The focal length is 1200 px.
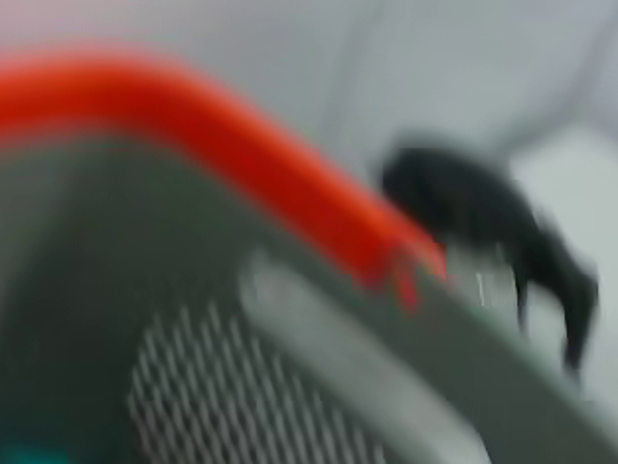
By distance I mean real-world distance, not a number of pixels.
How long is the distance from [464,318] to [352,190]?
5.7 cm

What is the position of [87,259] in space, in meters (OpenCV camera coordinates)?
(-0.080, 0.010, 0.439)

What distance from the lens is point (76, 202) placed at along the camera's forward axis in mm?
426

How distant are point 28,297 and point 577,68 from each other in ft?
1.777

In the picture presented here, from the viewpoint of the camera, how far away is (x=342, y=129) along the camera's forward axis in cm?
64.2

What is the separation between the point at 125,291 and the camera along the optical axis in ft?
1.459

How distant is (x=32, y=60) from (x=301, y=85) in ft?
0.665

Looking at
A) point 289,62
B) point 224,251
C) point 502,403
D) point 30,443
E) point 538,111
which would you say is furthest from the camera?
point 538,111

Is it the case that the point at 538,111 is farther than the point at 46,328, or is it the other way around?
the point at 538,111

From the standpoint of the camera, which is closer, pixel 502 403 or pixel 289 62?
pixel 502 403

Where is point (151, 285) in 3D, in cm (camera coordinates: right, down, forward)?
(-5.7, 1.9, 44.0)

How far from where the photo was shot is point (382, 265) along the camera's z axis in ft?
1.255

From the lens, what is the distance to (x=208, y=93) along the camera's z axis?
1.330 ft

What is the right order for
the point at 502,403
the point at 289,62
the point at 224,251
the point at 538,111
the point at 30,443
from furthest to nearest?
the point at 538,111, the point at 289,62, the point at 30,443, the point at 224,251, the point at 502,403

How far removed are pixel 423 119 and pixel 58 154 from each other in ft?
1.136

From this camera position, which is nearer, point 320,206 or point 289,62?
point 320,206

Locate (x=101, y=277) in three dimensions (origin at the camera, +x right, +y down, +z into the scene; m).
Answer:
(-0.075, 0.017, 0.443)

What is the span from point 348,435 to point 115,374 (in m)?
0.100

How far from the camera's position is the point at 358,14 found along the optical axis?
57.9cm

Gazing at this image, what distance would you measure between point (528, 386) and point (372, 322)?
0.060m

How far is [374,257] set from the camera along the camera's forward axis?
384 mm

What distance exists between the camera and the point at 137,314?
448 millimetres

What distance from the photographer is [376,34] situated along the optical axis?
1.988 feet
